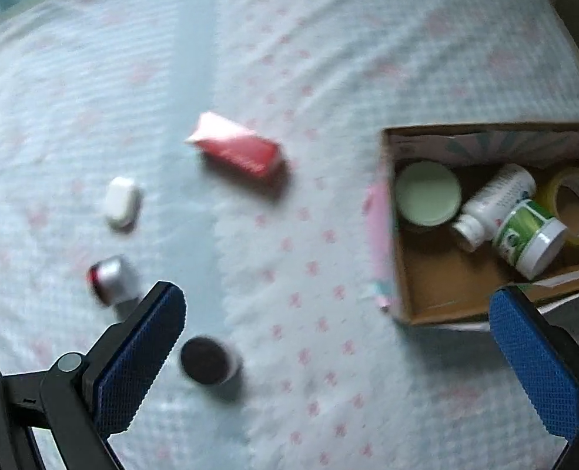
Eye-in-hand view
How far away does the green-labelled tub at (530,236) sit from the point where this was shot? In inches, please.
The estimated depth of the green-labelled tub at (530,236) from the camera is 11.5 inches.

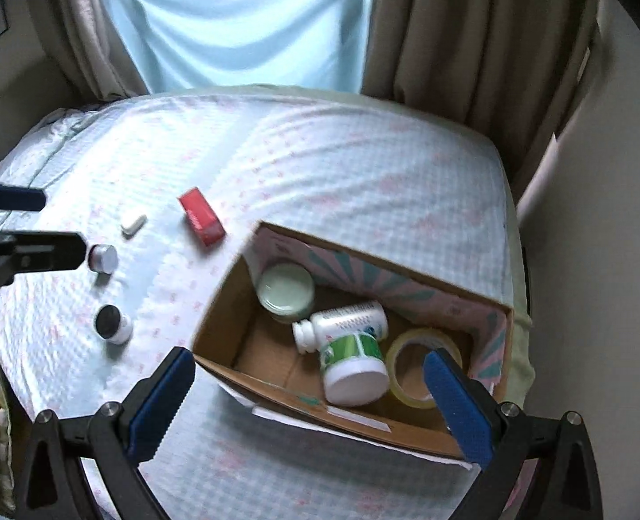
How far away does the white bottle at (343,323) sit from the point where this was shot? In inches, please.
The estimated depth of the white bottle at (343,323) from the camera is 11.8 inches.

